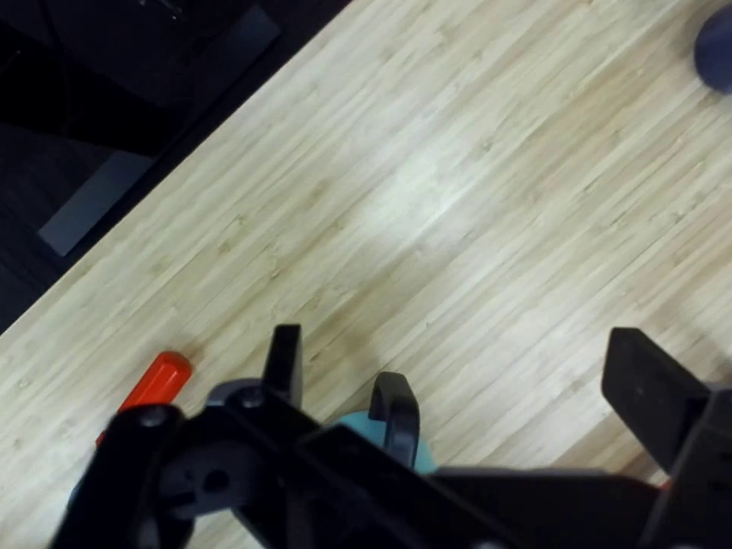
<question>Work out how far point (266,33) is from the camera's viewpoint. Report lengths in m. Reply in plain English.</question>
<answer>Along the camera's viewing axis, point (266,33) is 1.120 m out.</answer>
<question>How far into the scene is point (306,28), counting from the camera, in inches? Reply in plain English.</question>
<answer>Seen from the camera, point (306,28) lies at a depth of 44.6 in.</answer>
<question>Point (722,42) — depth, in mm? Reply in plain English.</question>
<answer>Point (722,42) sits 350 mm from the camera.</answer>
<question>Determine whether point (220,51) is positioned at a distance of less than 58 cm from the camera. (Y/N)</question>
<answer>N</answer>
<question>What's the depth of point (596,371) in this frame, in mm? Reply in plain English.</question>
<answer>Point (596,371) sits 404 mm from the camera.</answer>
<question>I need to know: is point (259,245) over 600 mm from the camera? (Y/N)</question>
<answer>N</answer>
